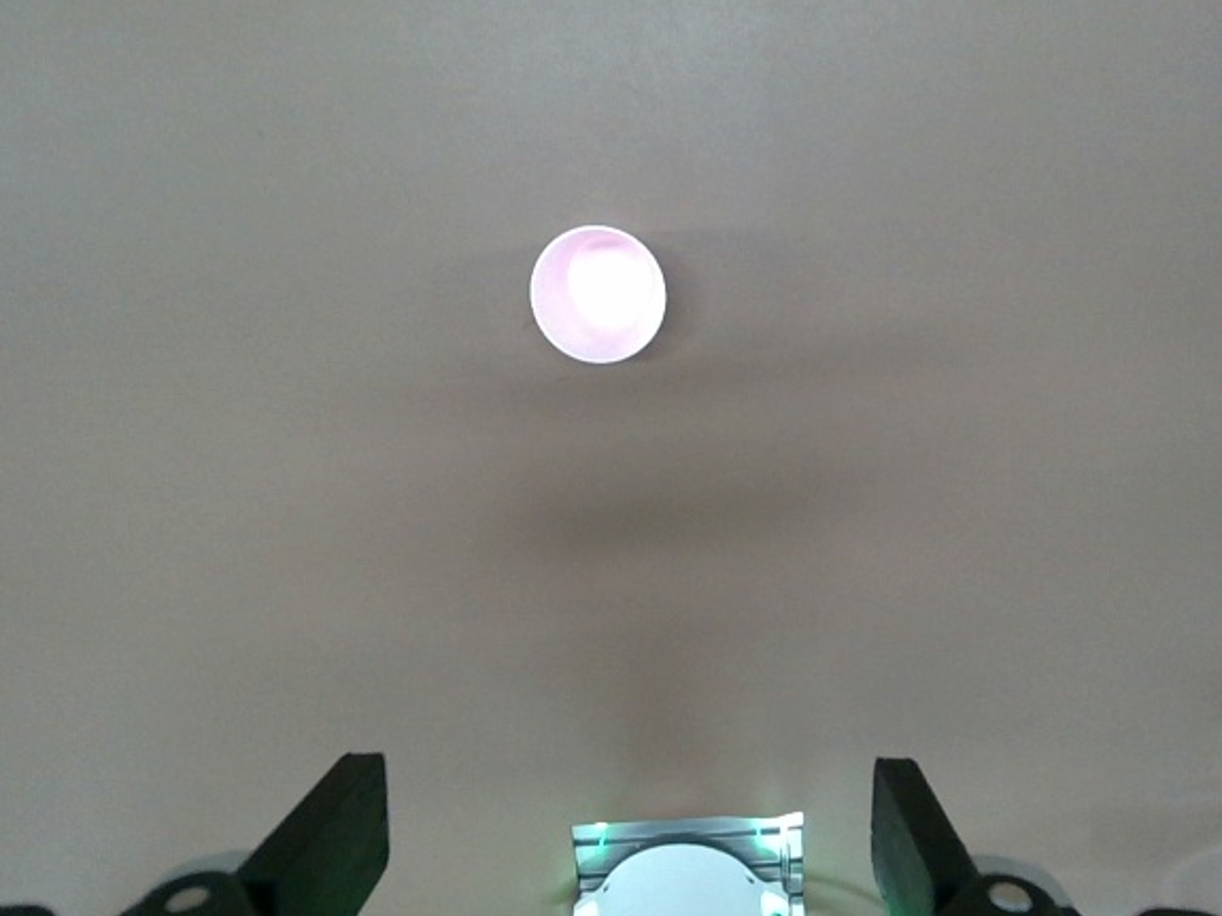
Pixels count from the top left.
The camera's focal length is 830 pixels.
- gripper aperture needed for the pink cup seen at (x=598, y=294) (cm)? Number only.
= 8.1
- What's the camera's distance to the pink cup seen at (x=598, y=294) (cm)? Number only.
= 51.9
